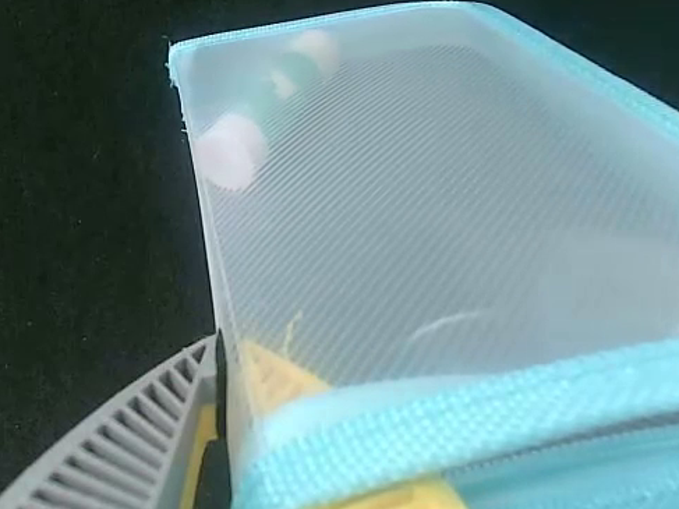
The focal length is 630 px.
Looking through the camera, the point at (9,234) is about 24.7 centimeters away.
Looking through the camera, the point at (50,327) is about 24.9 centimeters away.
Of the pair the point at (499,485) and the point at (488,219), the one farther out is the point at (488,219).
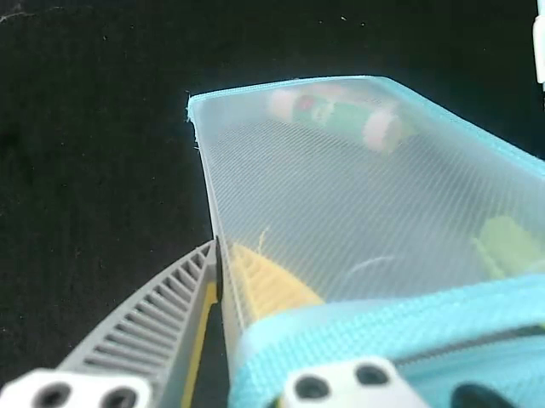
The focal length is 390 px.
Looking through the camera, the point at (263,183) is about 20.3 centimeters away.
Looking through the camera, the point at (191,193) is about 23.7 centimeters away.
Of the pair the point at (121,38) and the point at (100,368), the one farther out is the point at (121,38).
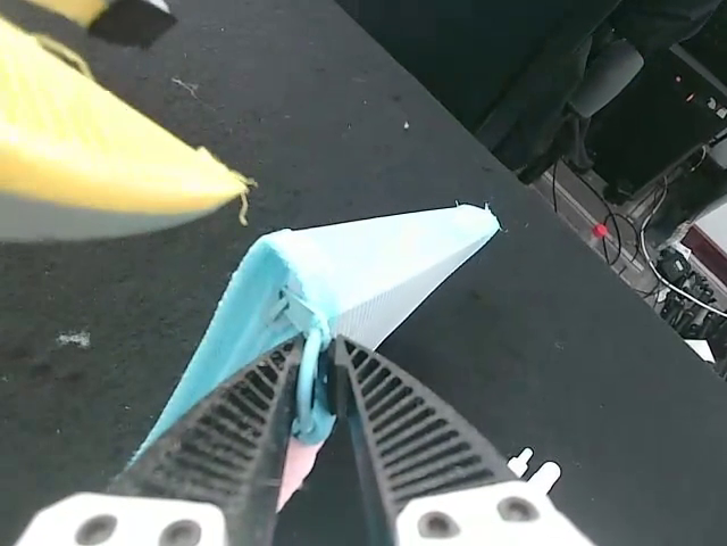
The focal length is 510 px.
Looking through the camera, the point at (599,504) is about 34.0 centimeters away.
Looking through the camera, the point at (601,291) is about 42.1 centimeters away.
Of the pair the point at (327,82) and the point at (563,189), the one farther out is the point at (563,189).
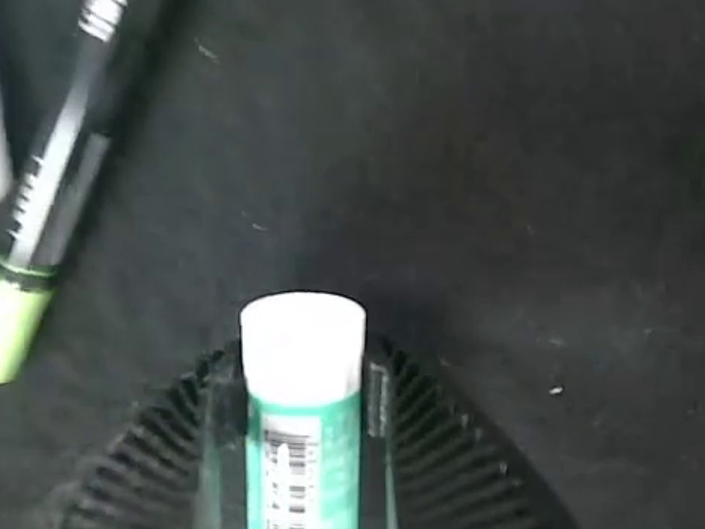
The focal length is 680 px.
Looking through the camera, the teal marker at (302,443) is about 11.9 centimeters away.
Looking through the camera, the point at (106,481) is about 9.4 centimeters away.
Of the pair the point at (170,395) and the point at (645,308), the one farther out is the point at (645,308).
